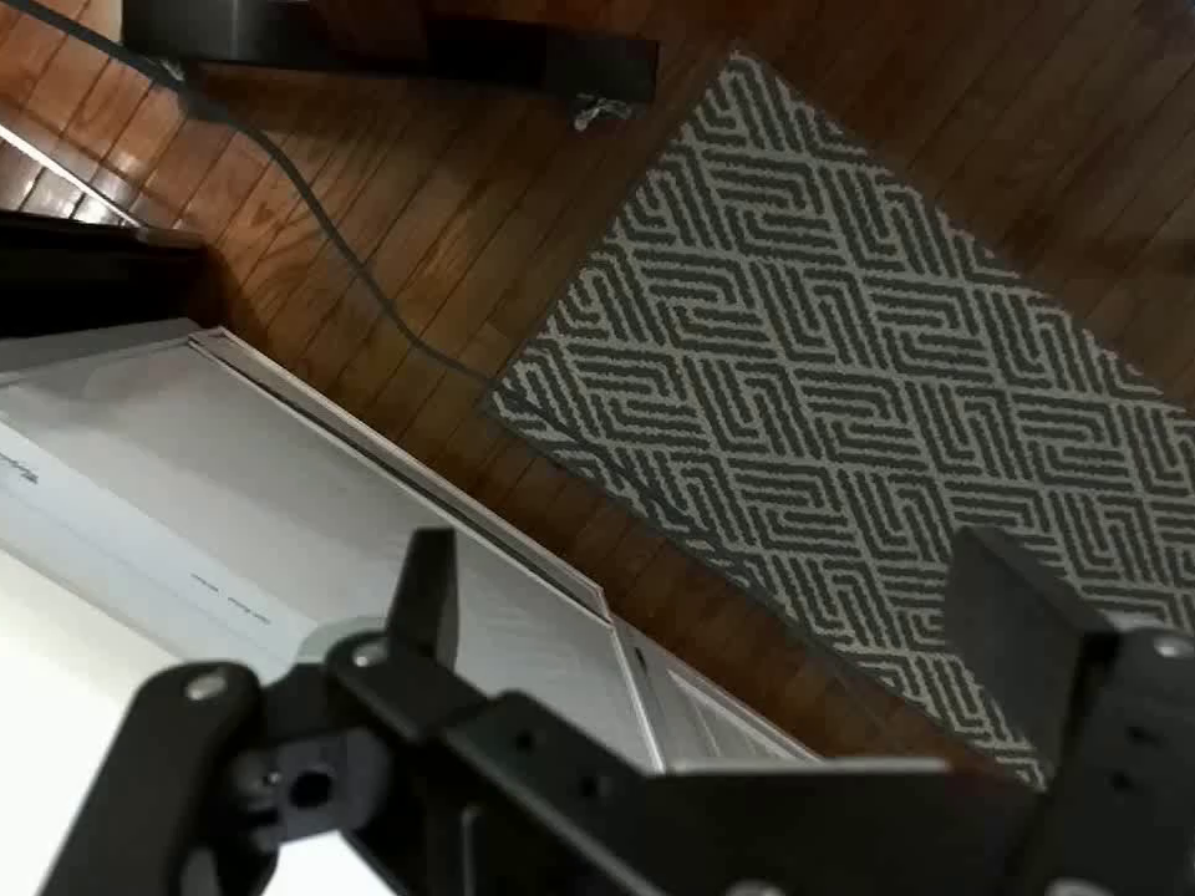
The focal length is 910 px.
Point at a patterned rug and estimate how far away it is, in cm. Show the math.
Position in the image: (806, 377)
Opposite edges: (815, 638), (1060, 308)
Apparent span = √((1060 − 815)² + (638 − 308)²) = 411 px
True span ≈ 61.4 cm
Depth = focal length × true span / apparent span = 910 × 61.4 / 411 = 135.9 cm
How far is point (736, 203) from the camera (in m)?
1.297
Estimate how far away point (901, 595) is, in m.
1.442
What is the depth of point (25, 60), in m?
1.221
